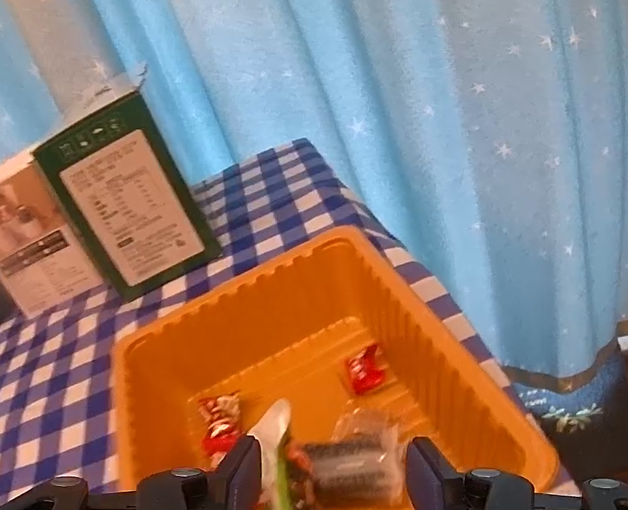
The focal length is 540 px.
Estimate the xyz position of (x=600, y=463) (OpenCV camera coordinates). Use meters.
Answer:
(0.591, 0.415, 0.952)

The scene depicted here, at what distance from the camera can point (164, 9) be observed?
2.471 feet

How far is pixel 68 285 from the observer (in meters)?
0.634

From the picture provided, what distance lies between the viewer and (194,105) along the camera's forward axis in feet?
2.676

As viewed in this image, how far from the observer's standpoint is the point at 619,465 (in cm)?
93.2

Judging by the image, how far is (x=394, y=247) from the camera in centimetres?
47.5

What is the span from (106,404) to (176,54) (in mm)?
555

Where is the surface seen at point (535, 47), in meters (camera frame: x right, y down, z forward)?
(0.312, -0.306, 0.700)

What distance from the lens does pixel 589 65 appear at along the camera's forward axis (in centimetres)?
72.8

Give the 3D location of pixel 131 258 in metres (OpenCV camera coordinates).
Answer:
(-0.192, 0.001, 0.554)

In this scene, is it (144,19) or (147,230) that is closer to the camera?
(147,230)

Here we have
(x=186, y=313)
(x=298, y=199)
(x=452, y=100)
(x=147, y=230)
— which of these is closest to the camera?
(x=186, y=313)

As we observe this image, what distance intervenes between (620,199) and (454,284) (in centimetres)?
35.0

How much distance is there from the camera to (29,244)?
60.1cm

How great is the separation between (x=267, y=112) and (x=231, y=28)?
0.456 ft

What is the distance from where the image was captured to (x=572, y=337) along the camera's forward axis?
3.282 ft

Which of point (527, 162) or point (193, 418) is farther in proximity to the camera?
point (527, 162)

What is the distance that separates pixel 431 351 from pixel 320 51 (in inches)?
23.82

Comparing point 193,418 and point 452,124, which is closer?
point 193,418

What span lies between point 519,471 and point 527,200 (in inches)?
28.00

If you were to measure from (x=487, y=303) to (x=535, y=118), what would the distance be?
1.261ft

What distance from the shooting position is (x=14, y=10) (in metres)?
0.640

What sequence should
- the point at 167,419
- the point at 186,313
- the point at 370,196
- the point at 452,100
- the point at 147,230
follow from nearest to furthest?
the point at 167,419
the point at 186,313
the point at 147,230
the point at 452,100
the point at 370,196
